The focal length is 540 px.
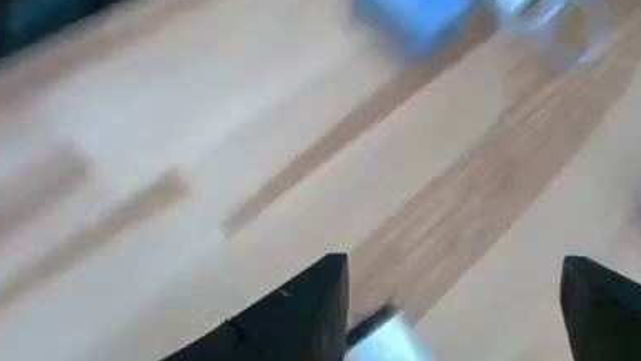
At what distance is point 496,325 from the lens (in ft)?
0.82

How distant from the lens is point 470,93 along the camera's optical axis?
311mm

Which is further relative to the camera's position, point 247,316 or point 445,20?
point 445,20

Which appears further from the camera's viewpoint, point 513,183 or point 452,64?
point 452,64

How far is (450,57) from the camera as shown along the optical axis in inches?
12.68

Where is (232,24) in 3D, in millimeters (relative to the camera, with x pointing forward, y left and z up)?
(319, 49, 89)

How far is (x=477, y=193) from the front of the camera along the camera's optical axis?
0.28 meters

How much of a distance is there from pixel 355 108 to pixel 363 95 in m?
0.01

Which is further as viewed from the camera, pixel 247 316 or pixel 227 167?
pixel 227 167

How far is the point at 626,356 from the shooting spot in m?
0.07

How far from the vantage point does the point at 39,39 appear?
0.30 m

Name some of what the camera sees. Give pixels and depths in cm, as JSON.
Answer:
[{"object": "small white-and-black cylinder", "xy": [390, 360], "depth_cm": 21.2}]

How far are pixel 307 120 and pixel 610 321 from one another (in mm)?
228

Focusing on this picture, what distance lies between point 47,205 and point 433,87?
0.20m

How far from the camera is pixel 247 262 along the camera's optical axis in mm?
257

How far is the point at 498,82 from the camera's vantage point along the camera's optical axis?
317 mm

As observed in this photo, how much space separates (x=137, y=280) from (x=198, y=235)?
3.2 centimetres

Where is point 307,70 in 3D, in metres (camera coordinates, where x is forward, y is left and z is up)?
(0.309, 0.006, 0.062)
